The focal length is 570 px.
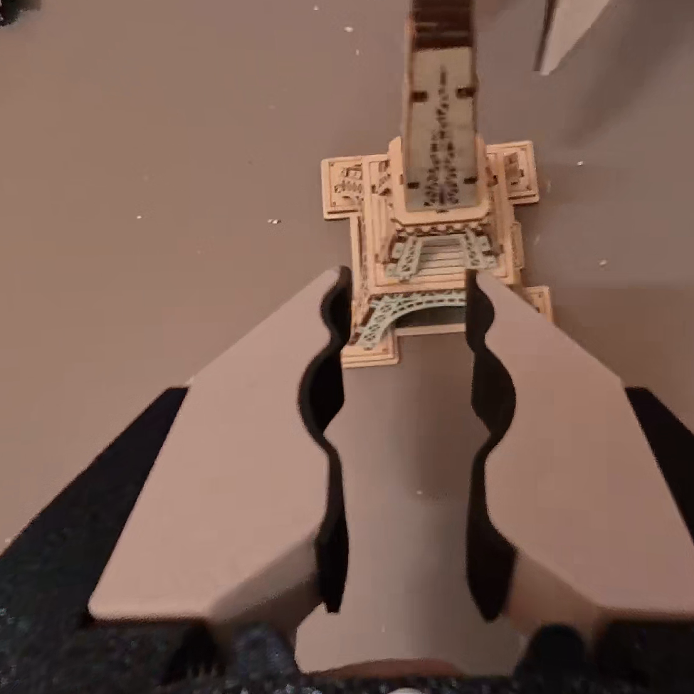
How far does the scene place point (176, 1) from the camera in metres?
0.253

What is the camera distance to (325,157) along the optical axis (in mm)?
233

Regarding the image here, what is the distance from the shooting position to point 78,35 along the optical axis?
257 mm

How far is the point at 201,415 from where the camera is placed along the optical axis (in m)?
0.093

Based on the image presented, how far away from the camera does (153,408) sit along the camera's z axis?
0.096m

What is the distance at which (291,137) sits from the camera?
0.775ft

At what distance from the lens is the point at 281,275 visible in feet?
0.748

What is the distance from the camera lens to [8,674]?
0.062 meters

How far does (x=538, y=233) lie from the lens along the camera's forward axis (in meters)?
0.215
